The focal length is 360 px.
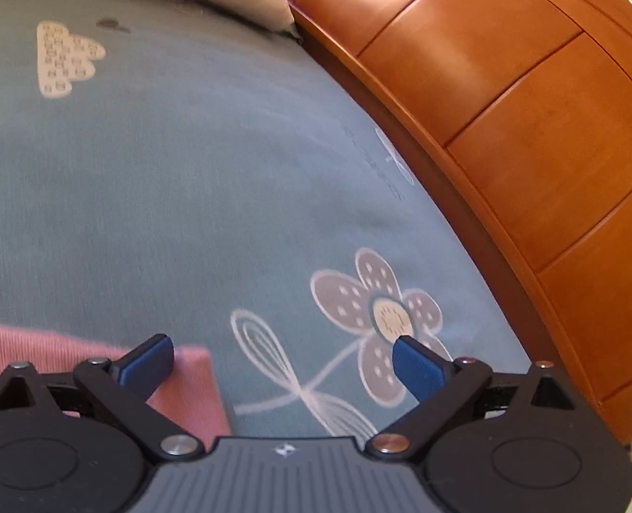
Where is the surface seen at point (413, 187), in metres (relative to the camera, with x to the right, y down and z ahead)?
(0.152, -0.105, 0.535)

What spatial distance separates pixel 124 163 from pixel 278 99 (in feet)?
0.870

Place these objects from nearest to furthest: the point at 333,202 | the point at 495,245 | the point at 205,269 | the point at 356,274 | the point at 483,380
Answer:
the point at 483,380 → the point at 205,269 → the point at 356,274 → the point at 333,202 → the point at 495,245

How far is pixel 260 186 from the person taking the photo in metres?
0.280

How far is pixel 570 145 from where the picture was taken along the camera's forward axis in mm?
445

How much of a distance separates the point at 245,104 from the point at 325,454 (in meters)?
0.361

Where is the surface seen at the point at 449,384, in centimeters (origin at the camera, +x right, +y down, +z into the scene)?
(3.5, 3.3, 8.5)

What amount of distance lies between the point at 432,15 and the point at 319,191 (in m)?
0.497

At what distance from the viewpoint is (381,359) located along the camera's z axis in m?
0.258

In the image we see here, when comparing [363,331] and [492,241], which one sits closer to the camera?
[363,331]

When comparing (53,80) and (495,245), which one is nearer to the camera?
(53,80)

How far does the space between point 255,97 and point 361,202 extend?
16.9cm

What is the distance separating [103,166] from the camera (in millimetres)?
186

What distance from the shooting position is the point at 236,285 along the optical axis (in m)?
0.209

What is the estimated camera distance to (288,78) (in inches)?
19.23

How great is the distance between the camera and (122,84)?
0.239 metres

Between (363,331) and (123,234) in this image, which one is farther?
(363,331)

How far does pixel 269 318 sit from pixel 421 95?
0.532 metres

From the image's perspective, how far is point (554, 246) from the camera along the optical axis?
0.473m

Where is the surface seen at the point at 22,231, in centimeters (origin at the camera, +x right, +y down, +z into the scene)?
(-14.0, -1.2, 13.0)

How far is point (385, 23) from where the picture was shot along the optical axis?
0.593 meters

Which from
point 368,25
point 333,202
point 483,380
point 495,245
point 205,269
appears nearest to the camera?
point 483,380

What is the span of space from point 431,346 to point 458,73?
479mm
